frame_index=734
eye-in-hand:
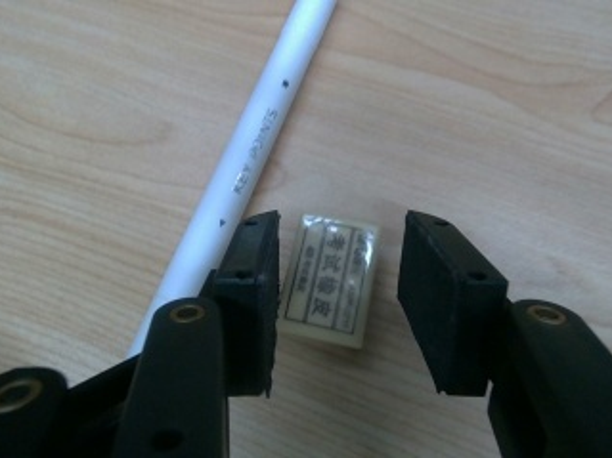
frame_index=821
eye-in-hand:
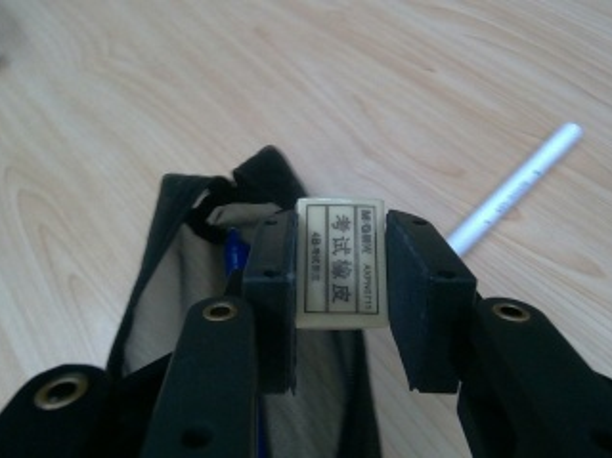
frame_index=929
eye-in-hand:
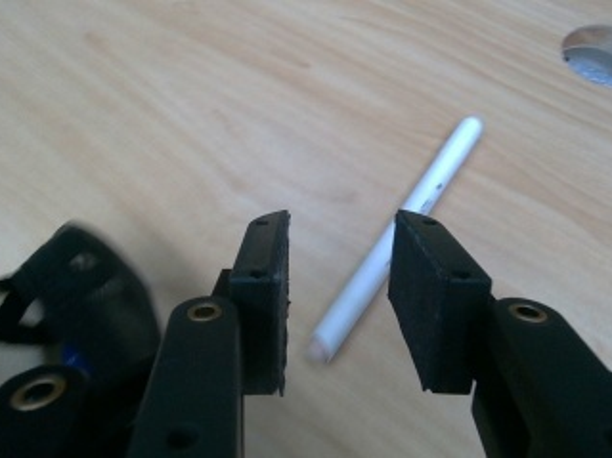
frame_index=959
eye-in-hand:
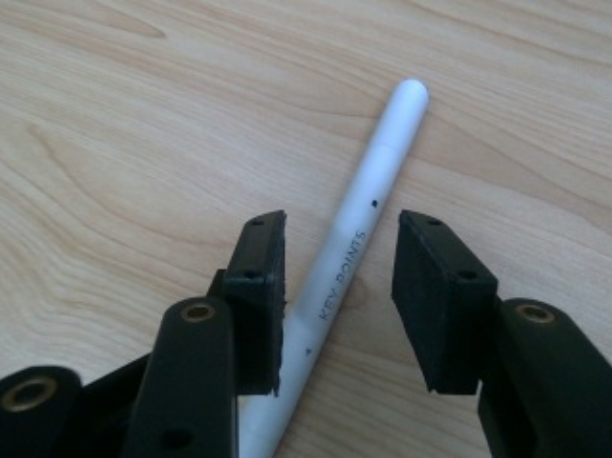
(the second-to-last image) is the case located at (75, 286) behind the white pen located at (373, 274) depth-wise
Nope
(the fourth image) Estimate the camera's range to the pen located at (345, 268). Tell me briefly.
Somewhere near 12.1 cm.
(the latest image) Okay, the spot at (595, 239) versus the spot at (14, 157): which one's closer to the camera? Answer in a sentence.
The closer one is the spot at (595, 239).
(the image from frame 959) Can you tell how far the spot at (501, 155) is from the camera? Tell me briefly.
About 14.0 cm from the camera.
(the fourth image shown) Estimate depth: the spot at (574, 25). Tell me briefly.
15.5 cm or so.
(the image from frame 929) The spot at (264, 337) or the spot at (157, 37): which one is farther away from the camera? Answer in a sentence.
It would be the spot at (157, 37).
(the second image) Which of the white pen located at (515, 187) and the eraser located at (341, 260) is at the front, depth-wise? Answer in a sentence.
The nearer one is the eraser.
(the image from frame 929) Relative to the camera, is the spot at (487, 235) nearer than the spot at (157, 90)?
Yep
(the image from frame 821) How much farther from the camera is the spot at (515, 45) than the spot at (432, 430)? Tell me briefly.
11.7 cm, approximately.
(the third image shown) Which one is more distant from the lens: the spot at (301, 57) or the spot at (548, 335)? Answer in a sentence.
The spot at (301, 57) is further away.
